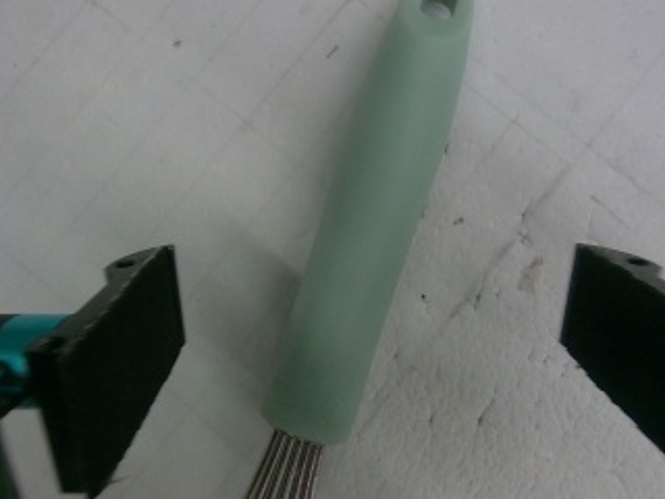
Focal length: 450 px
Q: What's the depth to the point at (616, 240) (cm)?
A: 12.4 centimetres.
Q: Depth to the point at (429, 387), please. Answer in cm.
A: 12.2 centimetres.
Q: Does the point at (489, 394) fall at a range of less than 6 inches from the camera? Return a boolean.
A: True
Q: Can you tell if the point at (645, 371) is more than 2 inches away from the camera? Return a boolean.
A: True
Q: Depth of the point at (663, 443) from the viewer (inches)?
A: 2.8 inches.
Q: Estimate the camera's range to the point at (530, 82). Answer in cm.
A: 12.5 centimetres.
